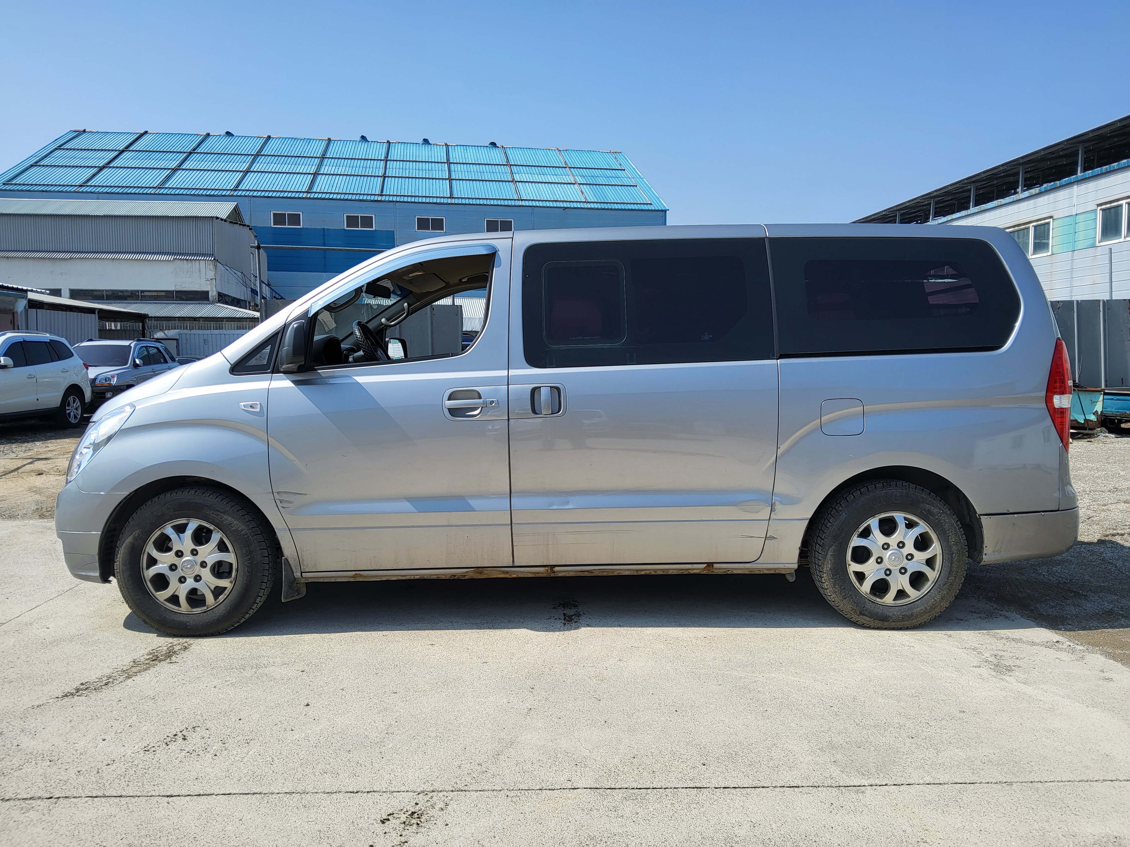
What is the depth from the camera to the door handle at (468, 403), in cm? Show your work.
Edge pixels: (443, 405), (498, 403)
Physical size across the view ≈ 24.3 cm
Apparent size = √((498 - 443)² + (405 - 403)²) = 55 px
Focal length ≈ 850 px
Distance from the camera = focal length · physical size / apparent size = 850 · 24.3 / 55 = 375.5 cm
